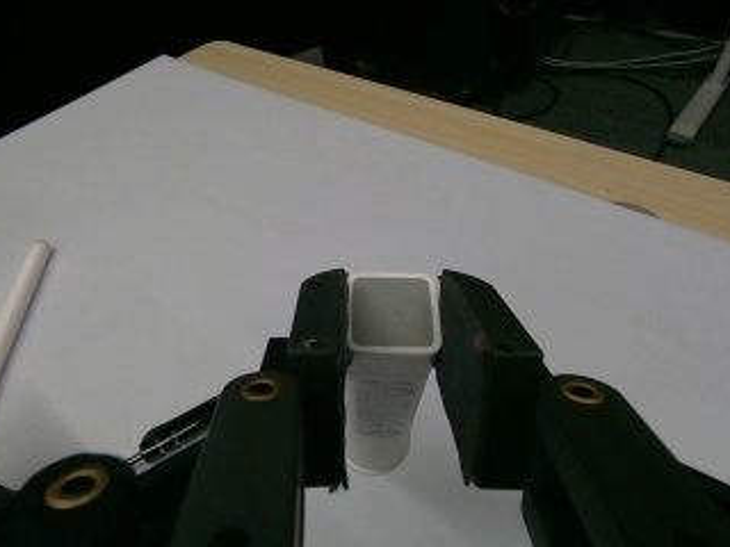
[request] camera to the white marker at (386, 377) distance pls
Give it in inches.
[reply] 4.2in
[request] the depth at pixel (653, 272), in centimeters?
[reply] 30.3cm
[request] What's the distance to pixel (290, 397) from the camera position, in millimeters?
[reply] 68mm
